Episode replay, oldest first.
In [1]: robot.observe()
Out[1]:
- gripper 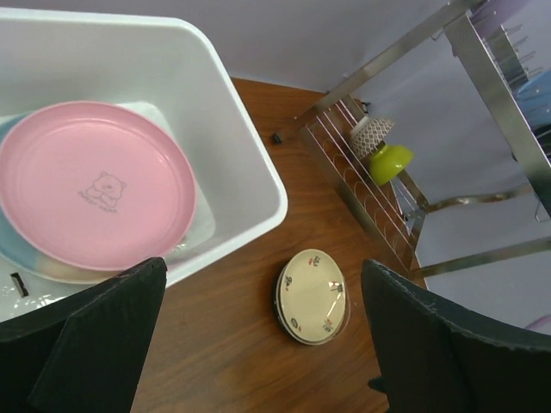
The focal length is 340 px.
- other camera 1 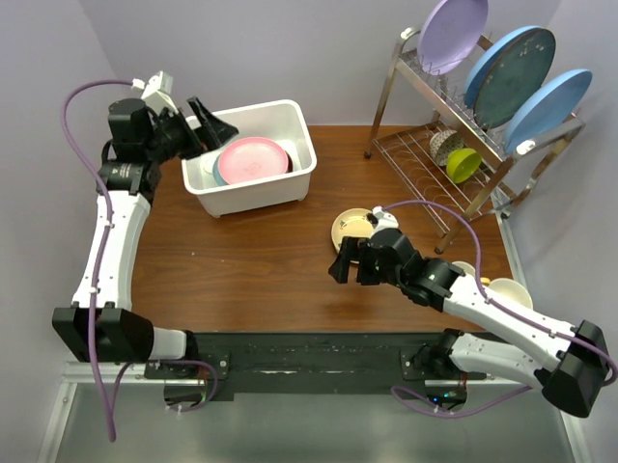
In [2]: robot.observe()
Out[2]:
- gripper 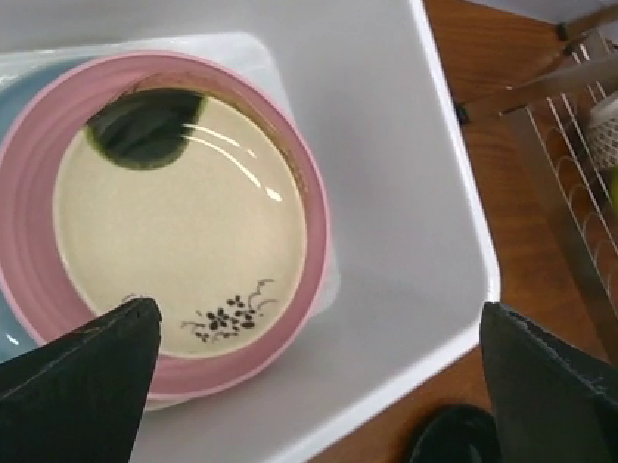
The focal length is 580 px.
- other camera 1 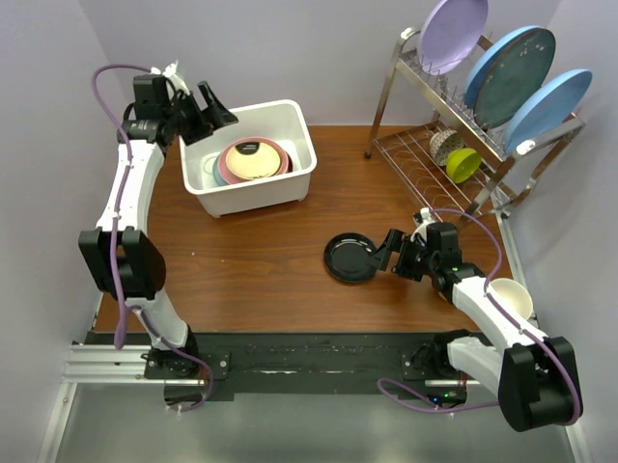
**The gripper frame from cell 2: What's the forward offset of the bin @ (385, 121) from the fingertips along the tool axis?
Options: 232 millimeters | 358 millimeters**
232 millimeters

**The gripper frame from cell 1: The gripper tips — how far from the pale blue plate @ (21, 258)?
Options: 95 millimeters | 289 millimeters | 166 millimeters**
289 millimeters

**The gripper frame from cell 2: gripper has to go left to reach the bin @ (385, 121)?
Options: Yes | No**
No

